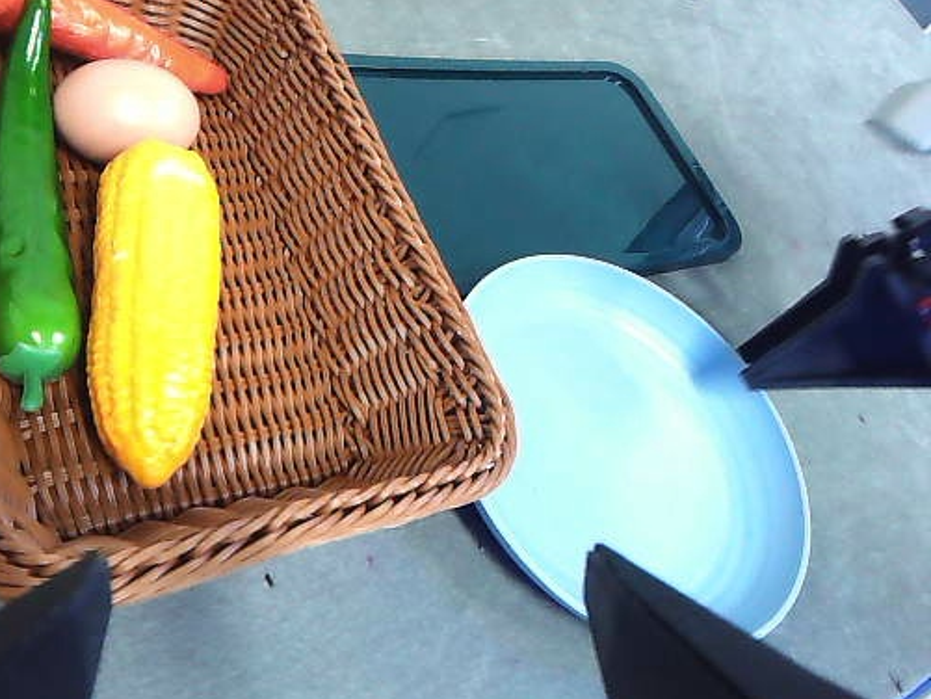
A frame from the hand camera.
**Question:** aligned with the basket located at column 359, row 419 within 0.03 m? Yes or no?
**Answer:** no

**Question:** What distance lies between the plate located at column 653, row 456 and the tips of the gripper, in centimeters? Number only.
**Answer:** 34.0

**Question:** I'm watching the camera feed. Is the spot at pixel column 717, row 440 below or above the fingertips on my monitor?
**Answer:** above

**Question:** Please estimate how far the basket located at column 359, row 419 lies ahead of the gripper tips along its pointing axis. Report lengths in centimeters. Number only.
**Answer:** 21.8

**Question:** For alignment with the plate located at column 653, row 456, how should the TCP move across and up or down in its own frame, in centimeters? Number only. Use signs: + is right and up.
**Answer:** [15.2, -12.0]

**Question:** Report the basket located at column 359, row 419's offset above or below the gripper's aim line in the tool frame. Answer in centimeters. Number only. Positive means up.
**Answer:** -7.2

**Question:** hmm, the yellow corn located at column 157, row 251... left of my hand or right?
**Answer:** left

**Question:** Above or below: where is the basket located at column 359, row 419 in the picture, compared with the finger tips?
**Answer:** above

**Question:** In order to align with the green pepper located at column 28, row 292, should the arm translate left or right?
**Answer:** left

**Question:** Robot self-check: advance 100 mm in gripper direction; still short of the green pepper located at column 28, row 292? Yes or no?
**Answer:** yes

